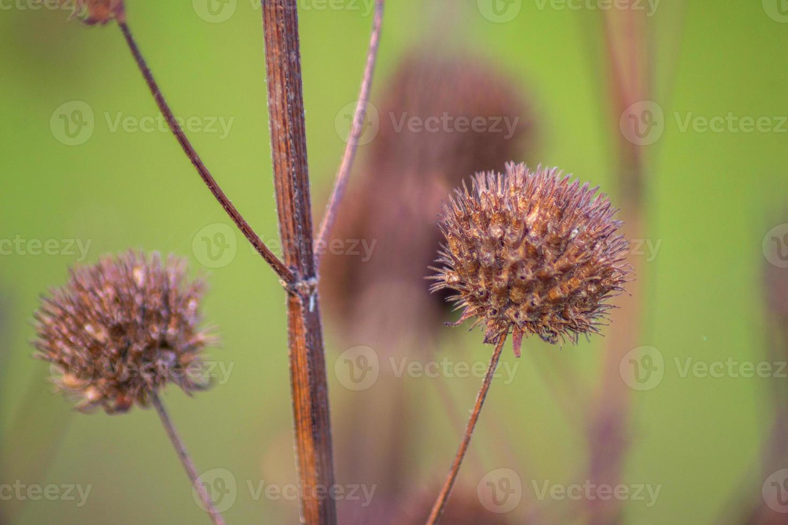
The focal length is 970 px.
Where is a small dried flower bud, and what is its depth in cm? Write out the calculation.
Pixel: (532, 254)
Edge pixels: (440, 224), (622, 284)
Span in the image = √((622 − 440)² + (284 − 224)²) = 192 px
Physical span ≈ 1.5 cm
Depth = focal length × physical span ÷ span in the image = 970 × 1.5 ÷ 192 = 7.6 cm
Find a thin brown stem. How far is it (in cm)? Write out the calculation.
Pixel: (199, 164)
Edge pixels: (118, 24), (286, 282)
Span in the image = √((286 − 118)² + (282 − 24)²) = 308 px
Physical span ≈ 2.5 cm
Depth = focal length × physical span ÷ span in the image = 970 × 2.5 ÷ 308 = 7.9 cm
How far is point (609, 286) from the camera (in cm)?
7.8
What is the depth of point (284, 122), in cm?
7.8
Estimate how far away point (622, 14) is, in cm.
10.4
